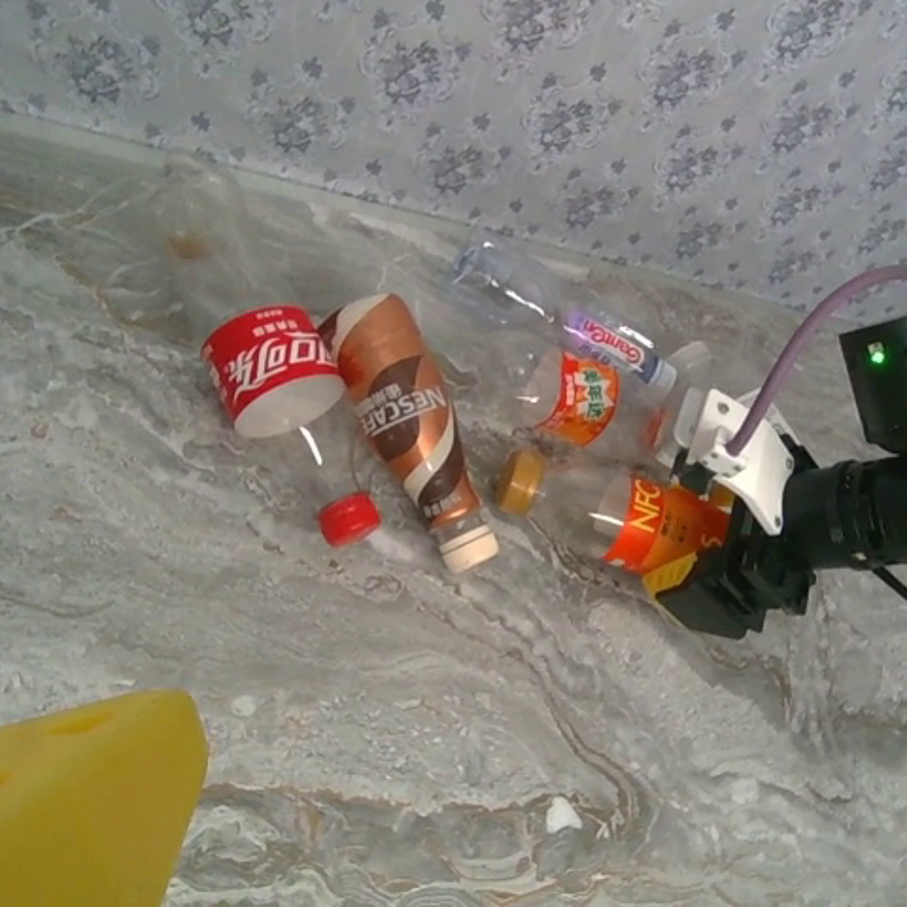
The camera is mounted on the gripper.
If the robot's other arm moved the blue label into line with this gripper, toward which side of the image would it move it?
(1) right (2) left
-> (2) left
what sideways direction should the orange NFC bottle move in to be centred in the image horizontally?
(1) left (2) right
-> (1) left
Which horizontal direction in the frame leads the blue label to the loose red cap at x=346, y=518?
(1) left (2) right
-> (1) left
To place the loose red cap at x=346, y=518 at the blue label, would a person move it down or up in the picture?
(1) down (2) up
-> (2) up
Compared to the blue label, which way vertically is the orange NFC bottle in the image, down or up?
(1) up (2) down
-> (2) down
